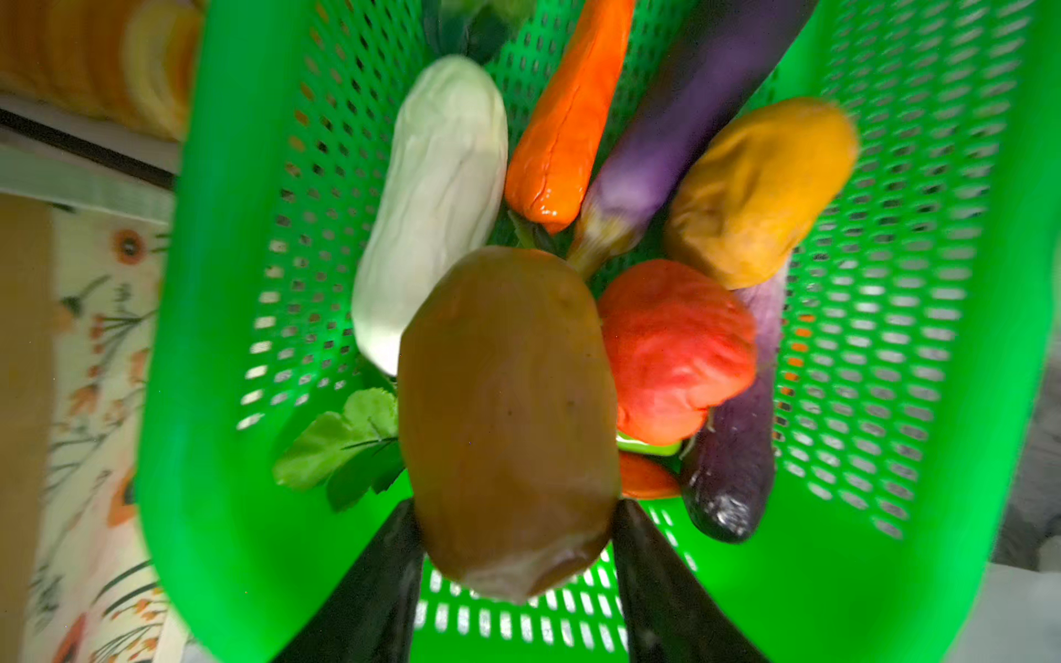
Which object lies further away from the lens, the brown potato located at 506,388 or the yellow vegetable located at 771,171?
The yellow vegetable.
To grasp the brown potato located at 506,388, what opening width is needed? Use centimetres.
5 cm.
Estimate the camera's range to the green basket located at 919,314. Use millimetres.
146 mm.
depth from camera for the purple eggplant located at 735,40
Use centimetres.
16 cm.
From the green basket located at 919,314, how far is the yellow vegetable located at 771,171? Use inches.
3 in.
